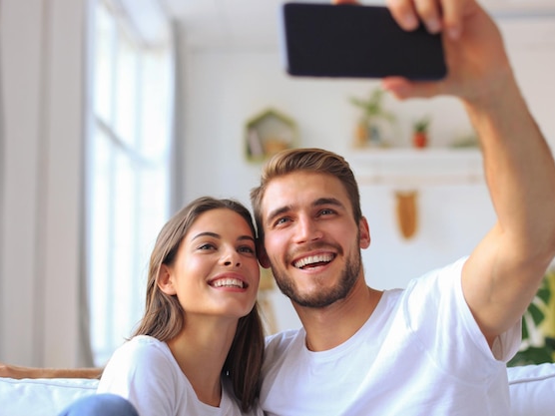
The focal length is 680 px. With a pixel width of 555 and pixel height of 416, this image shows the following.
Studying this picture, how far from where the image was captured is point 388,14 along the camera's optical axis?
75 cm

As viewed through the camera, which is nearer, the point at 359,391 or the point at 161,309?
the point at 359,391

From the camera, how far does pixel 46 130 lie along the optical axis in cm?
310

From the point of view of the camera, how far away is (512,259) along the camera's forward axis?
3.50 feet

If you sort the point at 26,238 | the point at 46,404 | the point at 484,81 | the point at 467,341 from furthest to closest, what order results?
the point at 26,238 → the point at 46,404 → the point at 467,341 → the point at 484,81

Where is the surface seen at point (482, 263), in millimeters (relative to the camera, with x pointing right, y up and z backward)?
(350, -95, -1155)

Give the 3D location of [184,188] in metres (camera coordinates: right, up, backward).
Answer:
(-0.80, 0.17, -5.85)

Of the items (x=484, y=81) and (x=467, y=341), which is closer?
(x=484, y=81)

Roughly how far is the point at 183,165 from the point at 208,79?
0.85m

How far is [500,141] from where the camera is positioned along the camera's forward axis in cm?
88

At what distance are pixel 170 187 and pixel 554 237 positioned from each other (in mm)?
4528

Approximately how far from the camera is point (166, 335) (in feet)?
5.28

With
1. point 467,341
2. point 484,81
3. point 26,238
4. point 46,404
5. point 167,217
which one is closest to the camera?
point 484,81

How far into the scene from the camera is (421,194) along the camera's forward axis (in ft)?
19.5

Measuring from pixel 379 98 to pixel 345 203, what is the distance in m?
4.44

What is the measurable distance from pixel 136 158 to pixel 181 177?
1.29 feet

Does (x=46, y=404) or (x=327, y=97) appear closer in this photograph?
(x=46, y=404)

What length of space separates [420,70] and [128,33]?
5.17 meters

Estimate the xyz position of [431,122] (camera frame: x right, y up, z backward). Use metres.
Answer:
(1.37, 0.76, -6.03)

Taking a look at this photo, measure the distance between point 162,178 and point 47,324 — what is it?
111 inches

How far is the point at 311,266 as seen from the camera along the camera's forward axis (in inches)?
61.7

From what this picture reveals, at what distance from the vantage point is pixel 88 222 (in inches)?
136

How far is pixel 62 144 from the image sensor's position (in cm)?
318
